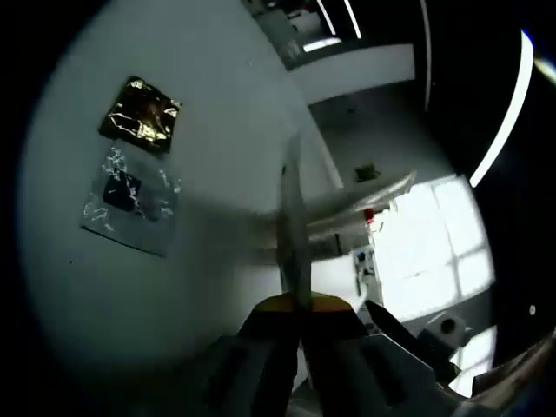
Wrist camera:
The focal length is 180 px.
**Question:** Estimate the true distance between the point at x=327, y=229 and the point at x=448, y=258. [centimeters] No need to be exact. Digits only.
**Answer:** 258

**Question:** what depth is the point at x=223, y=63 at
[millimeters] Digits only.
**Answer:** 210

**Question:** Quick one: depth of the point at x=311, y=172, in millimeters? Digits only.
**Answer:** 557

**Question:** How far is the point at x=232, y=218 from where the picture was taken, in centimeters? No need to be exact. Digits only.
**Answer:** 17

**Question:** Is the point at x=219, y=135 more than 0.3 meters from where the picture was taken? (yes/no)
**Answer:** no

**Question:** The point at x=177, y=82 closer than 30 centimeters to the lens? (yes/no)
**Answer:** yes

